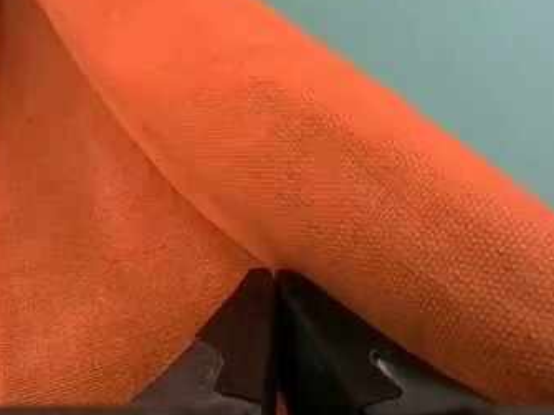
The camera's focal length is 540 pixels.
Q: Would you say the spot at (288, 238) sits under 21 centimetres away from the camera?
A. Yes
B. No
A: A
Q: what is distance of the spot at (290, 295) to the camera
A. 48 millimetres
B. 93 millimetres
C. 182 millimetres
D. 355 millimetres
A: B
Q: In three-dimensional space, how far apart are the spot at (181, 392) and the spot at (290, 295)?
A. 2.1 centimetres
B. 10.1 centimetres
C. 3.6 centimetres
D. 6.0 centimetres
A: C
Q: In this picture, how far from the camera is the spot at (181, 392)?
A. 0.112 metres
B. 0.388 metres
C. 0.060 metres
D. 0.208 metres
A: C
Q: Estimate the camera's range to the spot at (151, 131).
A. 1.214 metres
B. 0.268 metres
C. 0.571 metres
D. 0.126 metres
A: D
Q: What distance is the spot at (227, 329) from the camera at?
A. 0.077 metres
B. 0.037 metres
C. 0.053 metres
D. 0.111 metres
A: A
